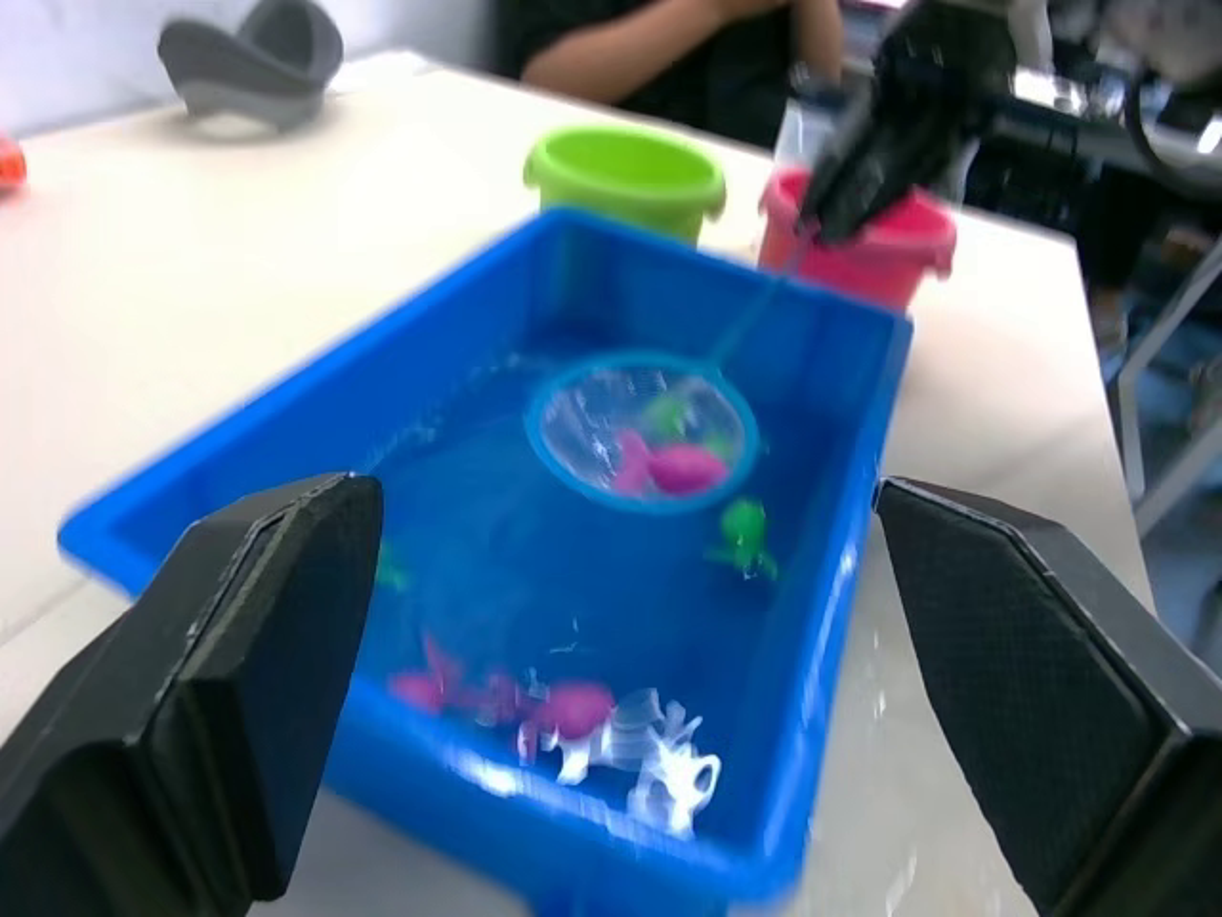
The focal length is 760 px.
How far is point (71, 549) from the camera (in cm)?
18.5
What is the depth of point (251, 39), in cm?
65.1
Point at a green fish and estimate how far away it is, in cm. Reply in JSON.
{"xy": [745, 520], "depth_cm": 28.7}
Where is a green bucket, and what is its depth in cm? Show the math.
Pixel: (600, 182)
Endpoints: (530, 154), (725, 200)
Size in pixels = √((725 - 530)² + (200 - 154)²) = 200 px
Real size ≈ 12.1 cm
Depth = focal length · real size / size in pixels = 760 · 12.1 / 200 = 46.0 cm
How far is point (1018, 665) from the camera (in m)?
0.068
